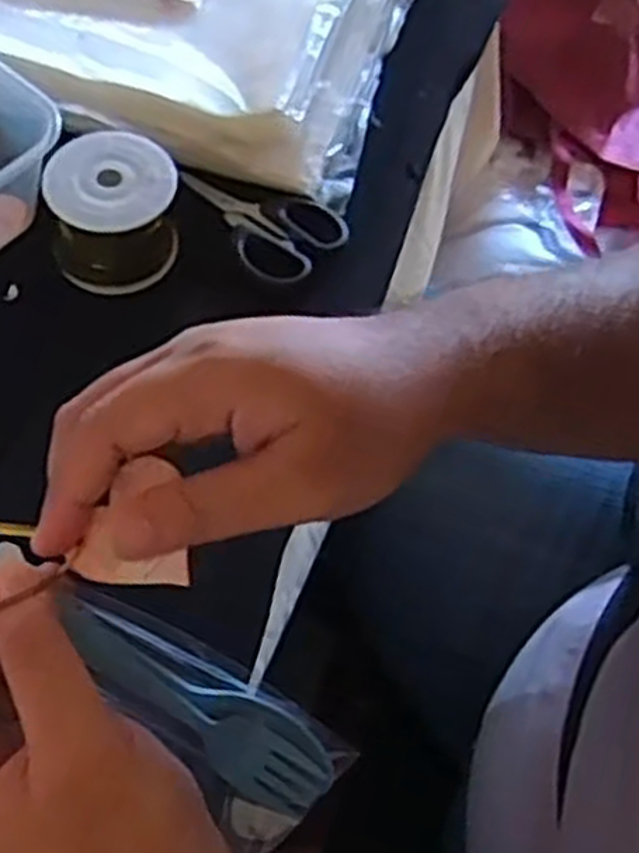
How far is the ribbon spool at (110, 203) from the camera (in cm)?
52.2
